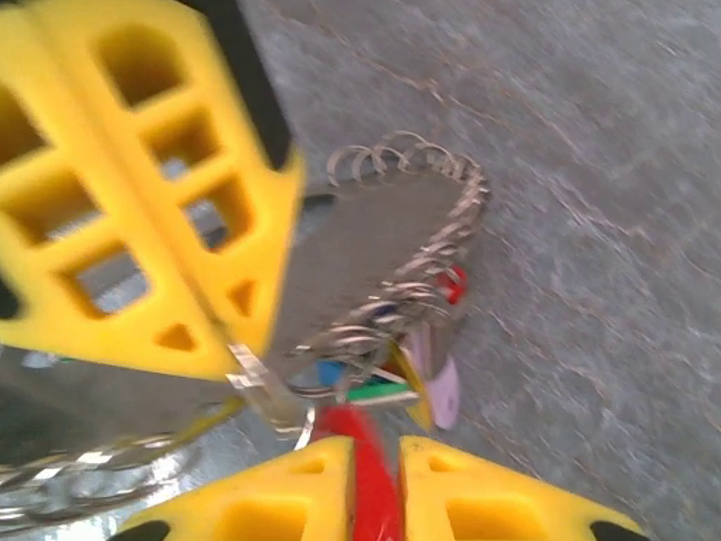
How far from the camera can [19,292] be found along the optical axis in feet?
0.242

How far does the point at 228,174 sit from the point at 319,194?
0.142m

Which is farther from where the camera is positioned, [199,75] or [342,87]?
[342,87]

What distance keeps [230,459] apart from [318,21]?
19.9 cm

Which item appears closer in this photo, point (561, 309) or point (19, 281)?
point (19, 281)

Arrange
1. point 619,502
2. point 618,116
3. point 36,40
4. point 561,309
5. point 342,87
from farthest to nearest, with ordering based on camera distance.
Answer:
point 342,87, point 618,116, point 561,309, point 619,502, point 36,40

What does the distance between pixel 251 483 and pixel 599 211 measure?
181 millimetres

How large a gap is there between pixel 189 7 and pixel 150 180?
0.024 metres

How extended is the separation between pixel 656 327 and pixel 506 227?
64 mm

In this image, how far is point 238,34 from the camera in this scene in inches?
3.18

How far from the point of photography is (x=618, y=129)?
223 mm

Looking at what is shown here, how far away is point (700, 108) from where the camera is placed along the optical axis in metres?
0.223

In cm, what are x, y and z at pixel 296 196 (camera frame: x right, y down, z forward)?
(-1.1, -1.2, 9.3)

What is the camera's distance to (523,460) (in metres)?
0.182

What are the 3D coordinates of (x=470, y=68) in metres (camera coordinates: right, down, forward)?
(0.049, -0.090, 0.242)

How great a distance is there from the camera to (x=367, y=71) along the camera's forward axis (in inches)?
9.77

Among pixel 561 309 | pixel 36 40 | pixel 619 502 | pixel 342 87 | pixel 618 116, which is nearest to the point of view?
pixel 36 40

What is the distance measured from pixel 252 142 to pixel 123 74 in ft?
0.068

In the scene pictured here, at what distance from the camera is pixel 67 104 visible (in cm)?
7.0

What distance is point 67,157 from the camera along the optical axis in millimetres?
71

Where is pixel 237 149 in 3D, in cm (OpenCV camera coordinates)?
(-1.9, -1.8, 8.5)

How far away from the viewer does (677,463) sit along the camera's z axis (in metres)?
0.176

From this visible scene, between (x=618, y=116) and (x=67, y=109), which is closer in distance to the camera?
(x=67, y=109)
